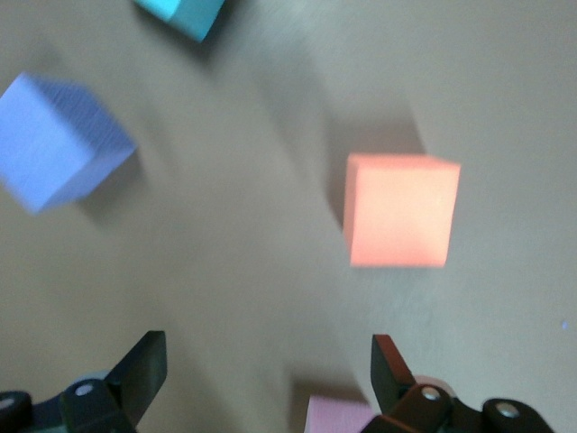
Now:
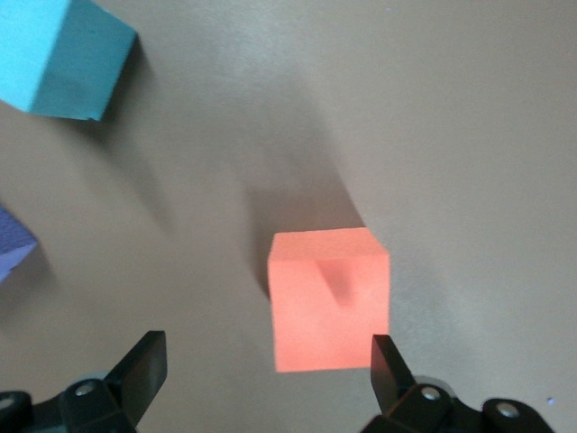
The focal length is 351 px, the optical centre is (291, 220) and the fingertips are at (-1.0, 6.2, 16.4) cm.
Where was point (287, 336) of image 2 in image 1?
[364, 233]
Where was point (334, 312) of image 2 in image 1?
[407, 215]
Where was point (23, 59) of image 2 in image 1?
out of view
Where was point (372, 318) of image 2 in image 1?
[439, 222]
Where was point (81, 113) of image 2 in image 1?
[197, 27]
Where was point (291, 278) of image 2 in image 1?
[373, 182]
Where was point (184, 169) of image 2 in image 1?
[273, 92]
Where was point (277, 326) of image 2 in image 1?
[356, 223]
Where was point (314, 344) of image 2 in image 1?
[386, 241]
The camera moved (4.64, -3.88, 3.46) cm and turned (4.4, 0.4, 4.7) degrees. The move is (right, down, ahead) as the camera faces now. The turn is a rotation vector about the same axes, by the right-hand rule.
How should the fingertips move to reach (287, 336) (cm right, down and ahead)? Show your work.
In image 1: (364, 233)
Lens distortion: small
With the camera's turn undone = (364, 233) rotated by (-4.4, -0.4, -4.7) degrees = (364, 254)
Parallax in y = 254 - 336 = -82 px
Pixels from centre = 254 - 220 = 34 px
Depth = (focal length × move down - pixels from centre × move ahead) / parallax = (351 × (-3.88) - 34 × 3.46) / (-82) = (-1361.88 - 117.64) / (-82) = -1479.52 / (-82) = 18.0 cm
Right of the camera = (x - centre x) × depth / focal length = (287 - 291) × 18.0 / 351 = -0.2 cm
Down from the camera = (y - centre y) × depth / focal length = (336 - 220) × 18.0 / 351 = 5.9 cm
From the fingertips = (right, down, depth) - fingertips = (-0.2, 5.9, 18.0) - (-1.0, 6.2, 16.4) = (0.8, -0.3, 1.6) cm
Is that point where the fingertips would close? no
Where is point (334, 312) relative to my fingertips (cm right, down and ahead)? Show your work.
In image 1: (407, 215)
Lens distortion: small
With the camera's turn undone = (407, 215) rotated by (-4.4, -0.4, -4.7) degrees = (405, 233)
Parallax in y = 233 - 312 = -79 px
Pixels from centre = 233 - 220 = 13 px
Depth = (focal length × move down - pixels from centre × move ahead) / parallax = (351 × (-3.88) - 13 × 3.46) / (-79) = (-1361.88 - 44.98) / (-79) = -1406.86 / (-79) = 17.8 cm
Right of the camera = (x - centre x) × depth / focal length = (334 - 291) × 17.8 / 351 = 2.2 cm
Down from the camera = (y - centre y) × depth / focal length = (312 - 220) × 17.8 / 351 = 4.7 cm
From the fingertips = (right, down, depth) - fingertips = (2.2, 4.7, 17.8) - (-1.0, 6.2, 16.4) = (3.2, -1.5, 1.4) cm
Is that point where the fingertips would close? maybe
